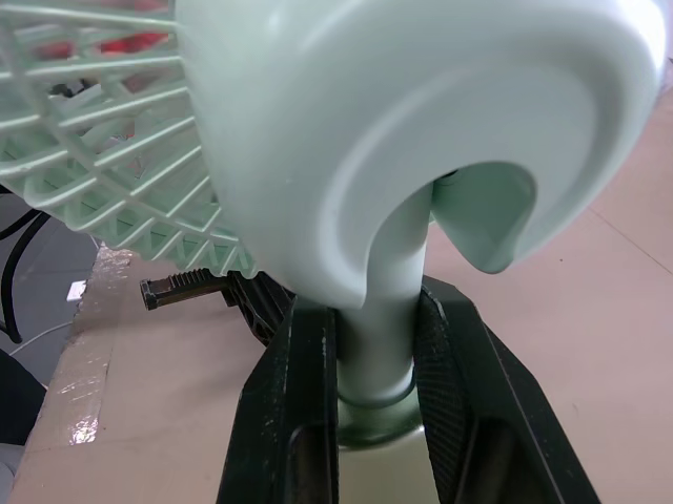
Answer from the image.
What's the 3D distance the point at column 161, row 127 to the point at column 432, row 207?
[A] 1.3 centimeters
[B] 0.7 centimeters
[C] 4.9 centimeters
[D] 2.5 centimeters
C
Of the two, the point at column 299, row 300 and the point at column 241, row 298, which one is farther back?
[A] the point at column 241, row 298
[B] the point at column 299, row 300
A
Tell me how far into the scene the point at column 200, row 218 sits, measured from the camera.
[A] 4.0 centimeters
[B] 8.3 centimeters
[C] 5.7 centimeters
B
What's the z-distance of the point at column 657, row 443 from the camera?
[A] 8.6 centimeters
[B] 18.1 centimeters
B
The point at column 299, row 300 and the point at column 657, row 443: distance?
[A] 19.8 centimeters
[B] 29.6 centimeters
A
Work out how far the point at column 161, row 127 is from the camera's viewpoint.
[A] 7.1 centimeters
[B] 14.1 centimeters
A
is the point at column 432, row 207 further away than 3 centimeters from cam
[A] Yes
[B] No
A
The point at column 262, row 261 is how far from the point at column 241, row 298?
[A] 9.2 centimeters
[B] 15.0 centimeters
B
